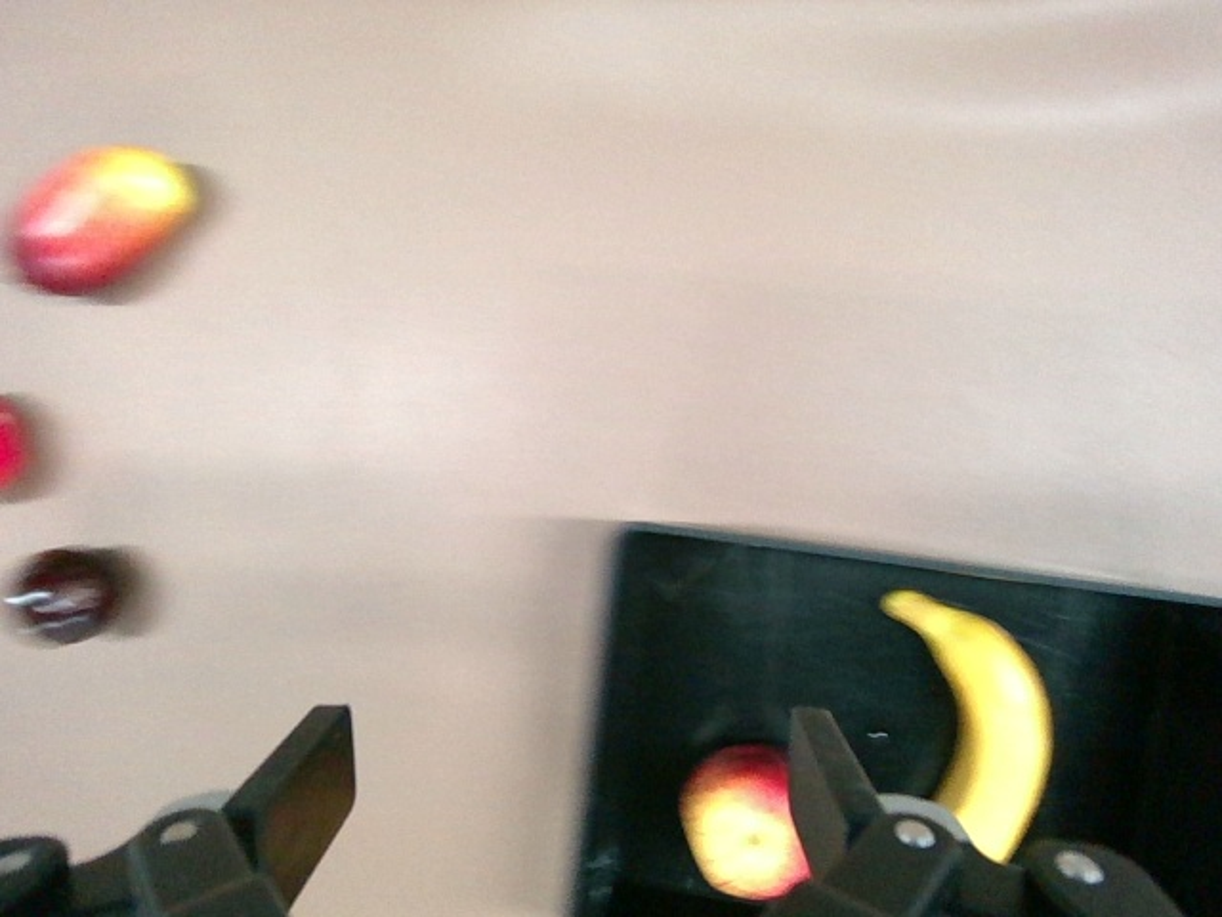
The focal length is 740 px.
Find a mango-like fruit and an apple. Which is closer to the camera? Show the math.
Mango-like fruit: pixel (100, 214), depth ≈ 43.6 cm
Apple: pixel (741, 820), depth ≈ 38.5 cm
Depths: 38.5 < 43.6
Closer: apple
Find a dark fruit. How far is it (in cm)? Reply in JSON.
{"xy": [67, 591], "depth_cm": 44.8}
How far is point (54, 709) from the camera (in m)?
0.510
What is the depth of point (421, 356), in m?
0.468
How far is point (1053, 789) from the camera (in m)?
0.427
